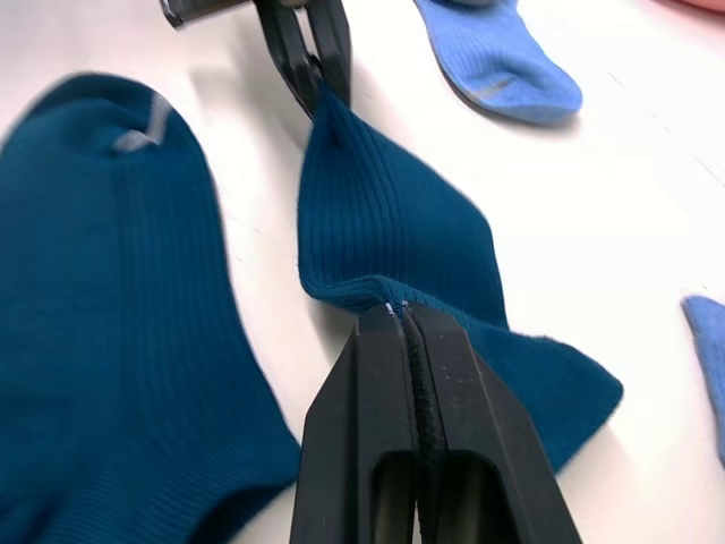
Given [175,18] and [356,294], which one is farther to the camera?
[175,18]

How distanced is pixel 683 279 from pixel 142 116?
0.261 meters

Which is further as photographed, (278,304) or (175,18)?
(175,18)

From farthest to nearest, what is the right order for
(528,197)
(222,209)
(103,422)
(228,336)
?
1. (528,197)
2. (222,209)
3. (228,336)
4. (103,422)

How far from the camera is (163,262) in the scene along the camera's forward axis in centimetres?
16.0

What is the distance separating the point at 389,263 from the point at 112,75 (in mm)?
157

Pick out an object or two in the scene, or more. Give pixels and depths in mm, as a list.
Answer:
- ribbed cloth [386,227]: 152 mm

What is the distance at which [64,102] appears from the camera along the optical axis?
0.192 metres

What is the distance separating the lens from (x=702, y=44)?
13.86 inches

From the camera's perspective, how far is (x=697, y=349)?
7.11 inches

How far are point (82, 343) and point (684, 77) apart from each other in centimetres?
40.4

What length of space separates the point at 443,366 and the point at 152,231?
0.137 metres

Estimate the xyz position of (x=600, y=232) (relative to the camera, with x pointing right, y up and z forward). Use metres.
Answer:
(0.115, 0.018, 0.211)

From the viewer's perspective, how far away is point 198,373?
13.9cm

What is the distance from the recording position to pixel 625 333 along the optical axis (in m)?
0.180

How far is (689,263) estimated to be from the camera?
20.9 cm

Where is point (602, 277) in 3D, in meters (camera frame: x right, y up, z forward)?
(0.107, -0.003, 0.195)

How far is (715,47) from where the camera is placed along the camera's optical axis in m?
0.353
